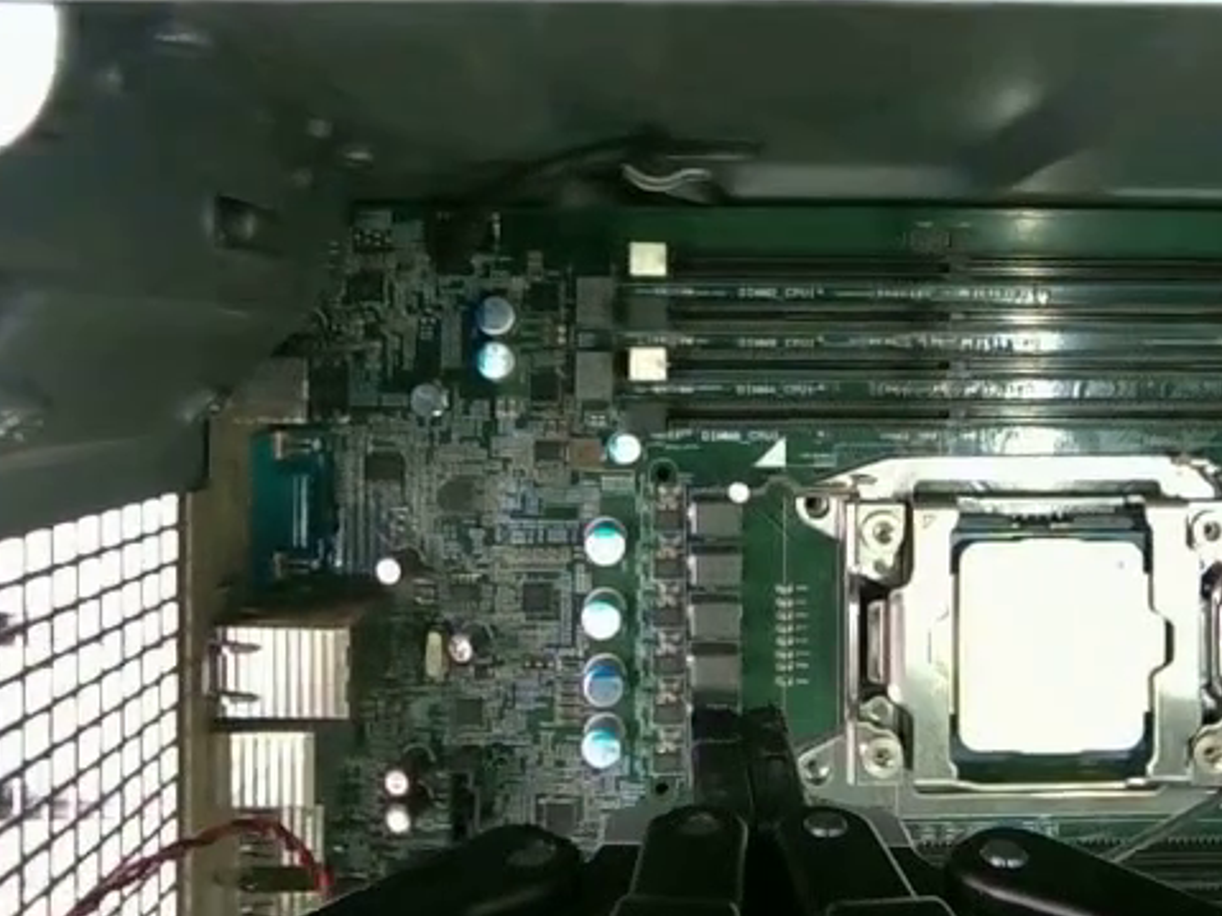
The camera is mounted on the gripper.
Width-wise, the chip comes in at 44 mm.
Measured in 3D, the distance from the green board at (488, 547) to the chip at (1057, 641) is 119 mm.
